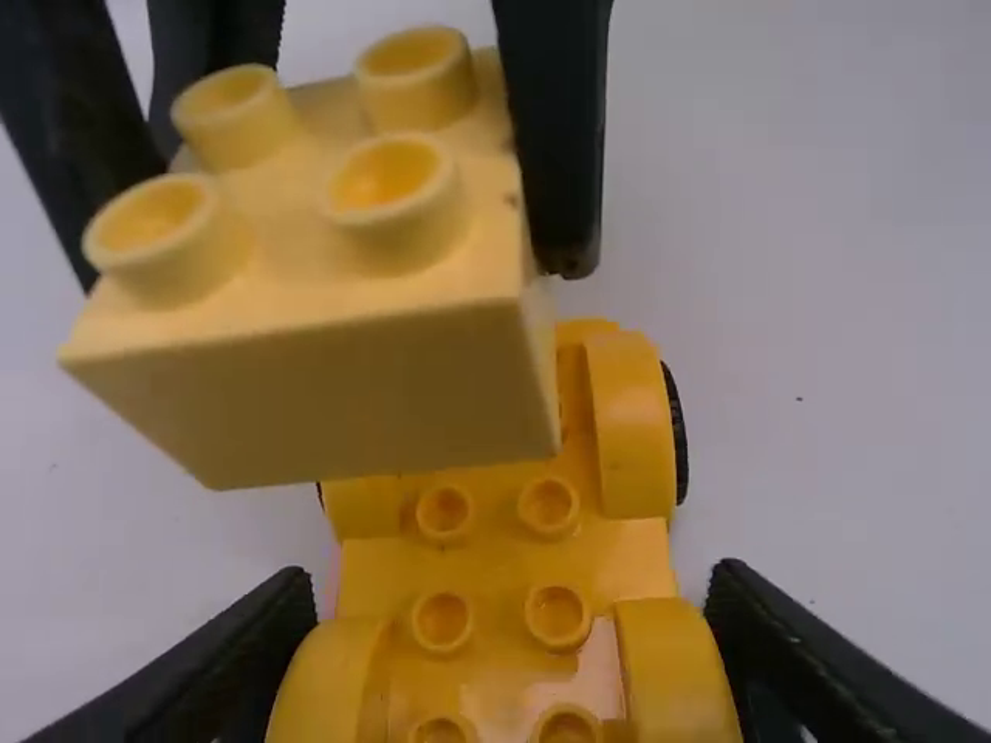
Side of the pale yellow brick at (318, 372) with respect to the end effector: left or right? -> Left.
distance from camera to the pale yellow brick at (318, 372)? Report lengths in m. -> 0.042m.
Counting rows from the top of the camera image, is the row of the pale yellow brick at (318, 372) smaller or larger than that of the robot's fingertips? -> Smaller.
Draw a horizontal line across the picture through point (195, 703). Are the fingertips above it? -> Yes.
